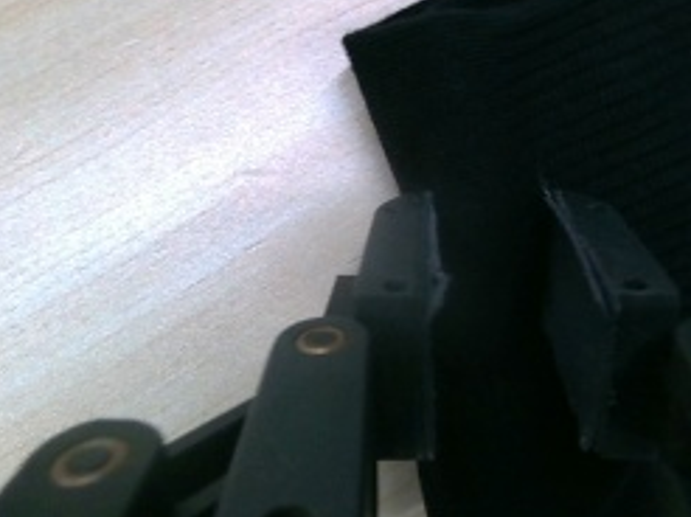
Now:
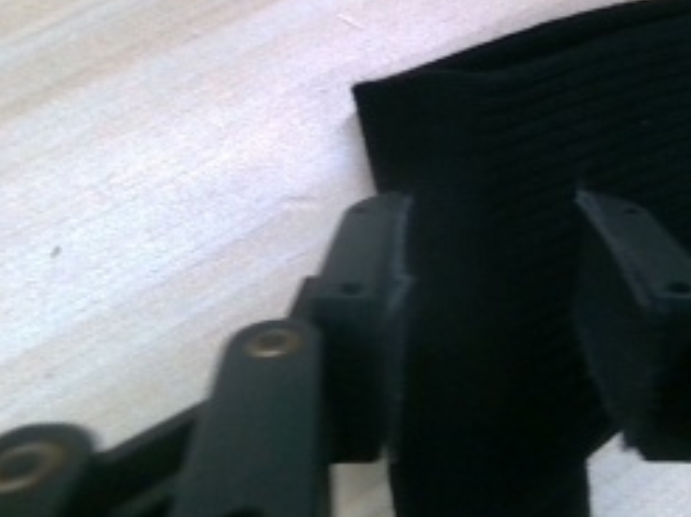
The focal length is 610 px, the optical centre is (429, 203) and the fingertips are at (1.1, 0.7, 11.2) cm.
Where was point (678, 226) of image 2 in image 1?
out of view
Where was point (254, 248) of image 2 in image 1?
[203, 236]
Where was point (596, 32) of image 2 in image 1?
out of view
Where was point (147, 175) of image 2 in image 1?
[66, 151]
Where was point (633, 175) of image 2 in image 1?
[684, 118]
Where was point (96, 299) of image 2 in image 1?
[9, 305]
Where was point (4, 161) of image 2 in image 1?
out of view
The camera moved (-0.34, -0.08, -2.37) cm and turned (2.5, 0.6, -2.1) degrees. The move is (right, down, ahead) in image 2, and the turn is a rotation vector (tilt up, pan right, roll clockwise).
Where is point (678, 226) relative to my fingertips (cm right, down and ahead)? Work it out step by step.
Match in image 1: out of view, so can't triangulate
Depth by eye: about 10.9 cm
Right of the camera = (x - centre x) * depth / focal length = (678 - 429) * 10.9 / 610 = 4.4 cm
Down from the camera = (y - centre y) * depth / focal length = (226 - 203) * 10.9 / 610 = 0.4 cm
From the fingertips = (right, down, depth) - fingertips = (4.4, 0.4, 10.9) - (1.1, 0.7, 11.2) = (3.3, -0.3, -0.3) cm
Between the fingers? maybe
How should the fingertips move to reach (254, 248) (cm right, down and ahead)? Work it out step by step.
Match in image 1: (203, 236)
Lens distortion: small
Without the rotation = (203, 236) rotated by (-2.5, -0.6, 2.1) degrees = (193, 254)
Shift in x = 193 - 254 = -61 px
Pixels from centre = 193 - 429 = -236 px
Depth = (focal length * move right - pixels from centre * move ahead) / shift = (610 * (-0.34) - (-236) * (-2.37)) / (-61) = (-207.4 - 559.32) / (-61) = -766.72 / (-61) = 12.6 cm
Right of the camera = (x - centre x) * depth / focal length = (254 - 429) * 12.6 / 610 = -3.6 cm
Down from the camera = (y - centre y) * depth / focal length = (248 - 203) * 12.6 / 610 = 0.9 cm
From the fingertips = (right, down, depth) - fingertips = (-3.6, 0.9, 12.6) - (1.1, 0.7, 11.2) = (-4.7, 0.2, 1.4) cm
Between the fingers? maybe
